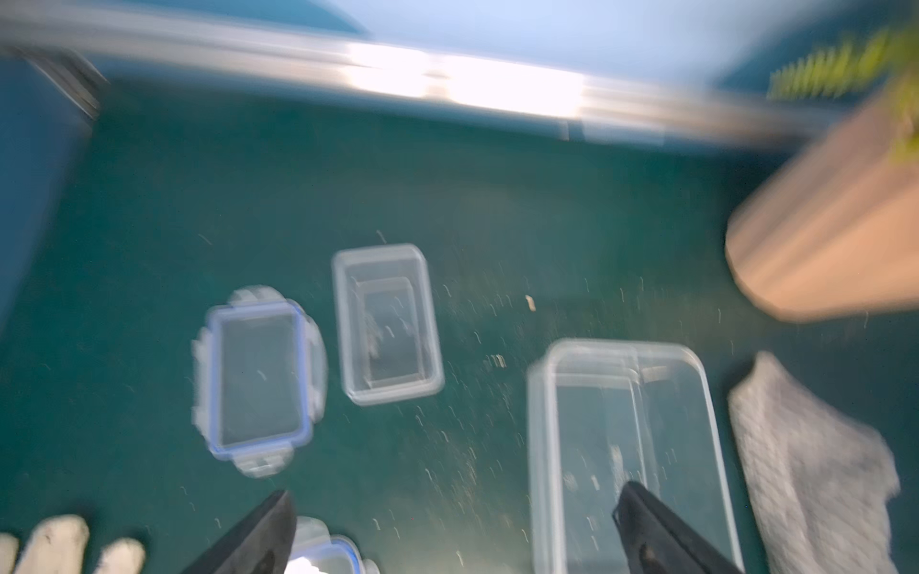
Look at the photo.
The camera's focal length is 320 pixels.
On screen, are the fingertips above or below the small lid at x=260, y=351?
below
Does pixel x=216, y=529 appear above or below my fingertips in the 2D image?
below
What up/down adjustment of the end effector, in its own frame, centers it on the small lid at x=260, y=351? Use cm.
9.0 centimetres down
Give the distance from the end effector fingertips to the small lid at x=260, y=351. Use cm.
29.7 centimetres
